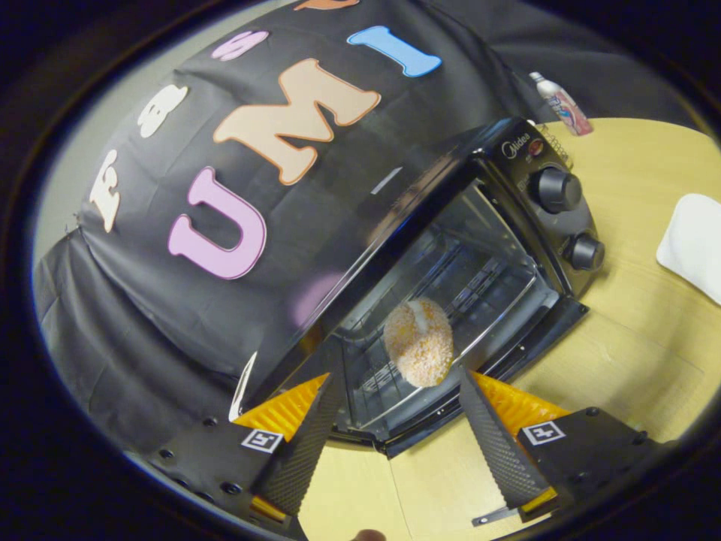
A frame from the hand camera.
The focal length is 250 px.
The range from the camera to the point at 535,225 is 0.13 metres.
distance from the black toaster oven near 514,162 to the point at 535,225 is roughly 0.05 metres
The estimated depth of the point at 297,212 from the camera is 0.60 metres.
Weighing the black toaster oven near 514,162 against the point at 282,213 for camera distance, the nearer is the black toaster oven near 514,162.
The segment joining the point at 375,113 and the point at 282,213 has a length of 0.38 metres.
